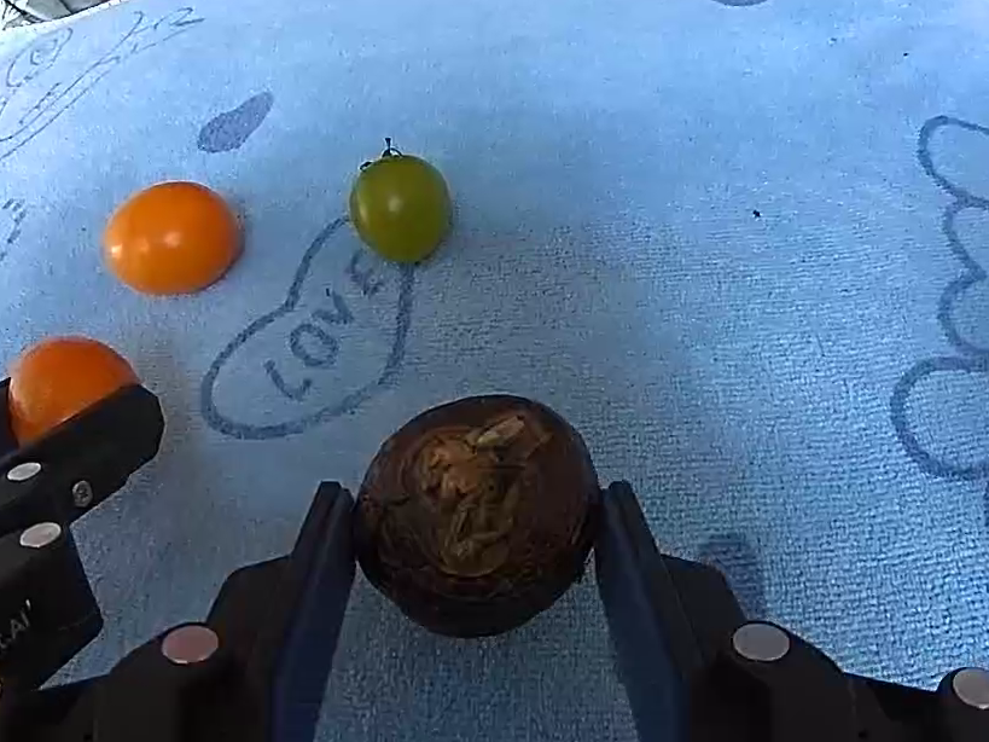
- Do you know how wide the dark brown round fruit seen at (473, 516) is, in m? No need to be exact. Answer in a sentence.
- Measured across, the dark brown round fruit seen at (473, 516) comes to 0.04 m.
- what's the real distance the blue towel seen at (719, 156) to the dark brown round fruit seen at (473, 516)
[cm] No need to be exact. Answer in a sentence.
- A straight line from the blue towel seen at (719, 156) to the dark brown round fruit seen at (473, 516) would be 15 cm long.
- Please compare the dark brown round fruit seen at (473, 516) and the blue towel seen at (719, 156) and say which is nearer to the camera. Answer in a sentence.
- In the comparison between the dark brown round fruit seen at (473, 516) and the blue towel seen at (719, 156), the closer to the camera is the dark brown round fruit.
